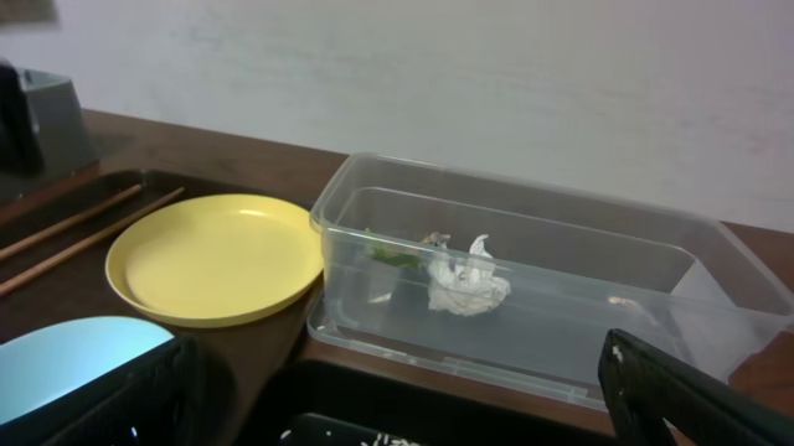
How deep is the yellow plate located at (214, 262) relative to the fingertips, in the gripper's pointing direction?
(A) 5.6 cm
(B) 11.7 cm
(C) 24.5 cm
C
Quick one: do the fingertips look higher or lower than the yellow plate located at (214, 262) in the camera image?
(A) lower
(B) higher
A
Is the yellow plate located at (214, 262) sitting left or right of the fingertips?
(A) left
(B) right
A
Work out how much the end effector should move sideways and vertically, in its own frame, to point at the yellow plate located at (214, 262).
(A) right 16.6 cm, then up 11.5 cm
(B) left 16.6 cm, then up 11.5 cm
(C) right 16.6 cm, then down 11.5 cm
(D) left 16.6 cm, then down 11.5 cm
D
